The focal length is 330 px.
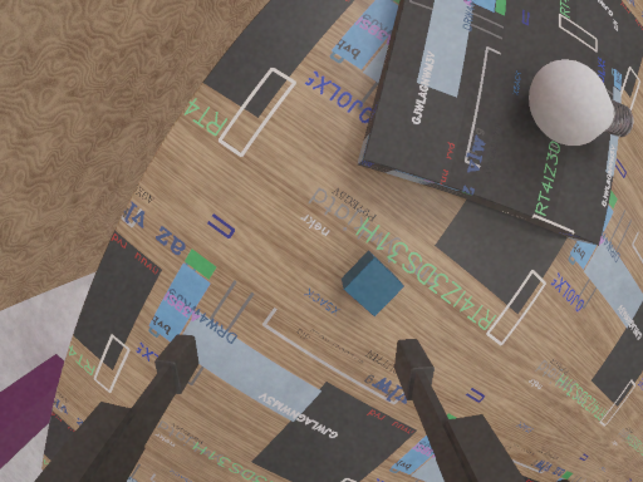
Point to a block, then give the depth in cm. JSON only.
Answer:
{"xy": [371, 284], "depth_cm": 21.5}

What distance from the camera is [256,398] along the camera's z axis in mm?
260

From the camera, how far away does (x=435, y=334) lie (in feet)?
0.823

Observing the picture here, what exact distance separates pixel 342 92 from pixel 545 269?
22.5 cm

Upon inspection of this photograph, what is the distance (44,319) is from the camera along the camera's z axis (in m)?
0.907

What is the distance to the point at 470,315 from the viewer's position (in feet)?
0.816

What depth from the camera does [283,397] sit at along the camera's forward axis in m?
0.260

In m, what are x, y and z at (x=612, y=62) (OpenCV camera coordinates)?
(0.255, -0.157, 0.180)

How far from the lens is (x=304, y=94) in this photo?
22.5 cm

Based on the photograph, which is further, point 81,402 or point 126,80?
point 126,80

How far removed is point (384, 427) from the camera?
0.868ft

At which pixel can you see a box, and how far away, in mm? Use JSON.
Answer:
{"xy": [482, 108], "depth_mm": 191}

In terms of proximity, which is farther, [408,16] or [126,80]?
[126,80]

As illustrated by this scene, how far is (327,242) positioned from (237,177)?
81 millimetres

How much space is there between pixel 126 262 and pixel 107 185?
581 millimetres

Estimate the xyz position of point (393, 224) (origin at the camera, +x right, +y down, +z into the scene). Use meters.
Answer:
(0.053, -0.012, 0.238)

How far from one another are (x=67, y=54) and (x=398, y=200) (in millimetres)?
513

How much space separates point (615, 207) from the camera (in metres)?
0.235

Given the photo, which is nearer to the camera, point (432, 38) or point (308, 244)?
point (432, 38)

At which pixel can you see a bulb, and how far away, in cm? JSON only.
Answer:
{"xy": [575, 104], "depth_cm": 14.0}
